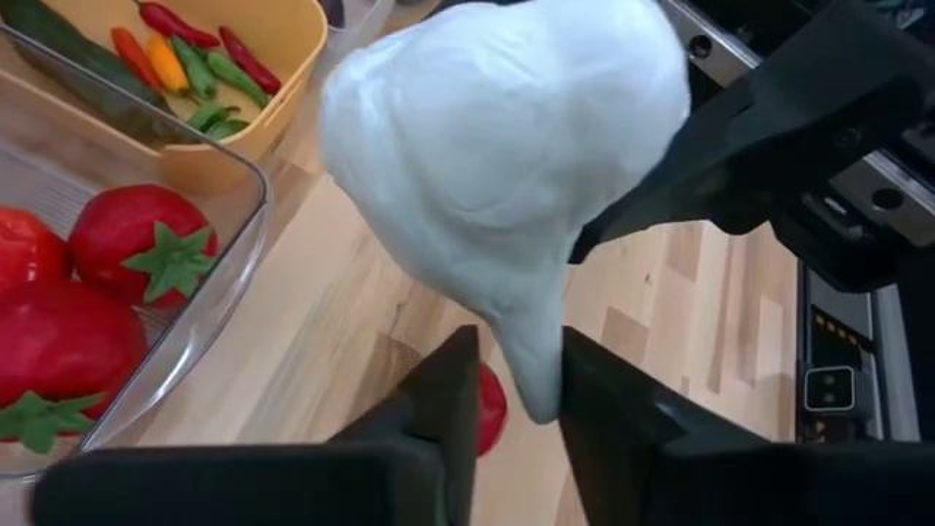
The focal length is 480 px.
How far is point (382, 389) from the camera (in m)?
0.320
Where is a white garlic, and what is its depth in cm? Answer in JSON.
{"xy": [497, 161], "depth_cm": 7.3}
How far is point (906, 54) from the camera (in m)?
0.093
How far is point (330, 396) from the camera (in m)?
0.306
